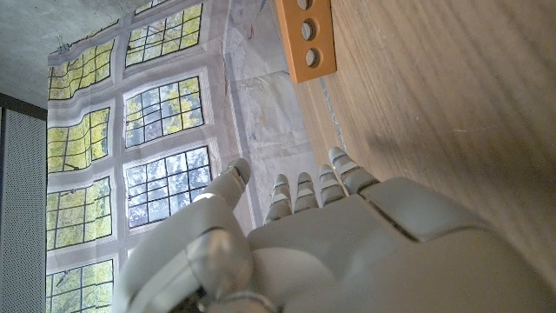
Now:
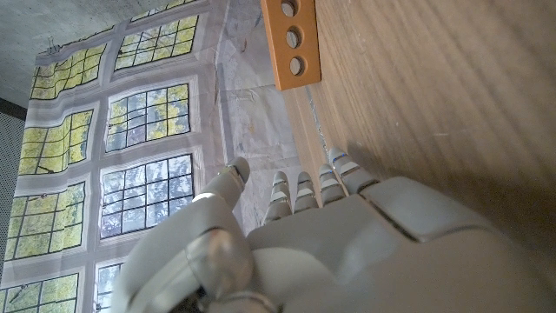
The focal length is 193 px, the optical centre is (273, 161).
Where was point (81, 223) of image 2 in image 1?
[110, 215]
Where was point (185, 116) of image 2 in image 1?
[198, 109]
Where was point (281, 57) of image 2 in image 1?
[296, 51]
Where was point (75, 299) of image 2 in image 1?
[112, 282]
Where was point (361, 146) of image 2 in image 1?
[380, 136]
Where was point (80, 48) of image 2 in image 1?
[89, 45]
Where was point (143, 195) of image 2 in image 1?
[165, 186]
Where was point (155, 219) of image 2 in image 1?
[178, 208]
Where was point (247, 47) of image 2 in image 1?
[253, 33]
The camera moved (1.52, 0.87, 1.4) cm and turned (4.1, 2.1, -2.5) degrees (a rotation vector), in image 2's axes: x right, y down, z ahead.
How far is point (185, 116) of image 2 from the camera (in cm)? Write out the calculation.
In image 1: (198, 109)
Lens distortion: small
With the camera's turn undone = (198, 109) rotated by (-4.1, -2.1, 2.5) degrees = (193, 120)
Disparity in x = 193 − 185 = 8 px, too small to triangulate
Depth ≈ 58.7 cm
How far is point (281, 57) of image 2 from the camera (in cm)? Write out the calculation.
In image 1: (296, 51)
Lens distortion: small, but non-square pixels can throw off triangulation
Depth ≈ 22.4 cm
